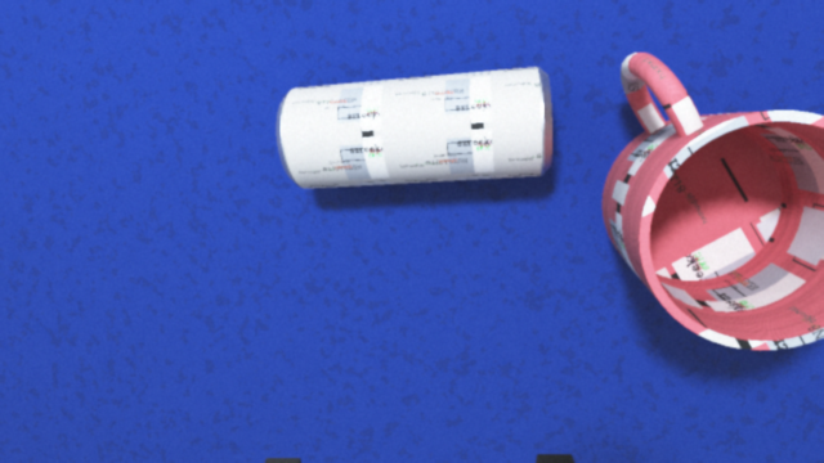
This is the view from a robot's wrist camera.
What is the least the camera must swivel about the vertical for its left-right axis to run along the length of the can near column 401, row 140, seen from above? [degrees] 4
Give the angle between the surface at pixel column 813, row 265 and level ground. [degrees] 90
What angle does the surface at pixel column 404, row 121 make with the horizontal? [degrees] 10
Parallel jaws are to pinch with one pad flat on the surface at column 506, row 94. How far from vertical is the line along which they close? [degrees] 31
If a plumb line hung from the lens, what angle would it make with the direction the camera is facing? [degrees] 14
